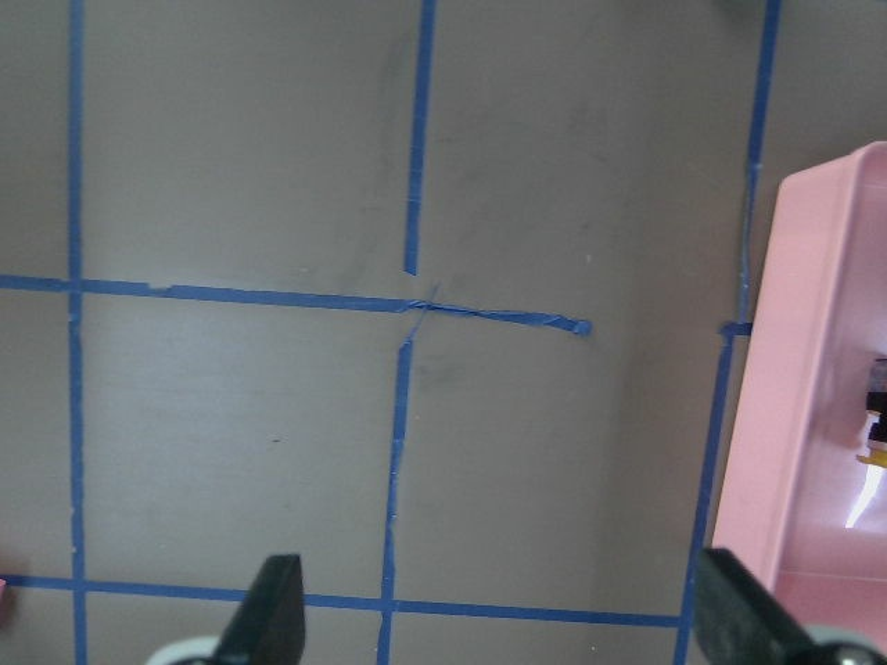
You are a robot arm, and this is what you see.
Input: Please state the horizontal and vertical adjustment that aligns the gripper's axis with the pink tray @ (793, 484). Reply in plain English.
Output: The sideways and vertical offset from the gripper's axis to the pink tray @ (793, 484) is 19.6 centimetres to the right and 5.6 centimetres down.
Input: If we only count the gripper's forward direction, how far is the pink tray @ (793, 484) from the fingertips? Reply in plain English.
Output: The remaining forward travel before the fingers are even with the pink tray @ (793, 484) is 22.5 centimetres.
